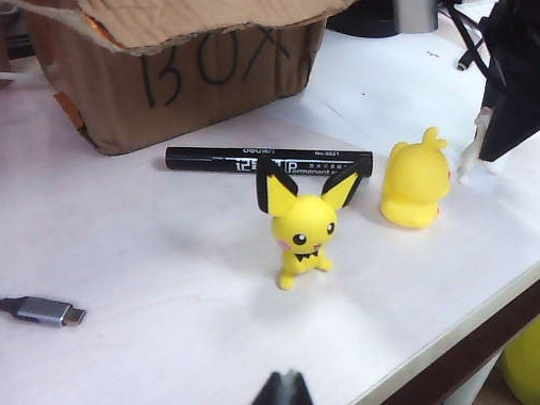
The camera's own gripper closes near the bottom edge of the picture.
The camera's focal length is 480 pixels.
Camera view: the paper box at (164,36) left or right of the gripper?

left

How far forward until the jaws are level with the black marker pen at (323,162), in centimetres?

23.1

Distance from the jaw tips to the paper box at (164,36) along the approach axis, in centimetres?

16.2

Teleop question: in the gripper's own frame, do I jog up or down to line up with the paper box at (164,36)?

up

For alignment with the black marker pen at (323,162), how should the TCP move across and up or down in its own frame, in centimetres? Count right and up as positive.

-0.2, -5.9

